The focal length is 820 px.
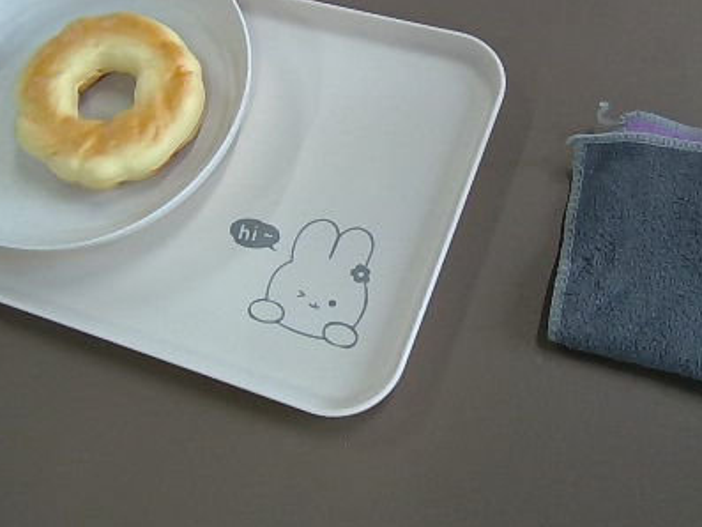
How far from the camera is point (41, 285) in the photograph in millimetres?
449

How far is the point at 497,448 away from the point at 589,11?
9.69 inches

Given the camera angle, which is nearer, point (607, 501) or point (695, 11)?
point (607, 501)

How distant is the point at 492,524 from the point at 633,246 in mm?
145

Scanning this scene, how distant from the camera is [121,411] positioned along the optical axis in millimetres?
415

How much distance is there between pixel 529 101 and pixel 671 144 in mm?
78

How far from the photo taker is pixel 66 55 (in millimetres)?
459

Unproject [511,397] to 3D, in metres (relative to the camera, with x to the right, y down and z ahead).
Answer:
(0.075, 0.062, 0.378)

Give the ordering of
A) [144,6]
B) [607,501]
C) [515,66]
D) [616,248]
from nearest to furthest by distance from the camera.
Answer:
[607,501]
[616,248]
[515,66]
[144,6]

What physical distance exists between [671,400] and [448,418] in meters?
0.102

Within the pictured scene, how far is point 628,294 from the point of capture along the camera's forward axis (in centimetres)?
37.4

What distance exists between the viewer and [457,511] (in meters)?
0.364

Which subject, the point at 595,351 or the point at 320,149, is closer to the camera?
the point at 595,351

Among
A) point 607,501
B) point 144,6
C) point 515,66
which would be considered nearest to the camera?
point 607,501

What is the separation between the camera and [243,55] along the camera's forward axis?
1.481 ft

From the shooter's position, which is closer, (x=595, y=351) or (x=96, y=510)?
(x=595, y=351)

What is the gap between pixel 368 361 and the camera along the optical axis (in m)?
0.396

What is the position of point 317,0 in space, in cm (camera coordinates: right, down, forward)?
(-2.0, -15.5, 48.5)

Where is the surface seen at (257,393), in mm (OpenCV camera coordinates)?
(-46, 64, 403)

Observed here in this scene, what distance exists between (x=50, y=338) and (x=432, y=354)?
201mm

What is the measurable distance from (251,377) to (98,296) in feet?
0.326

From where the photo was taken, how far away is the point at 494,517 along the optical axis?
0.360 m

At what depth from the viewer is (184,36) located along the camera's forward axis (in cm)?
48.1
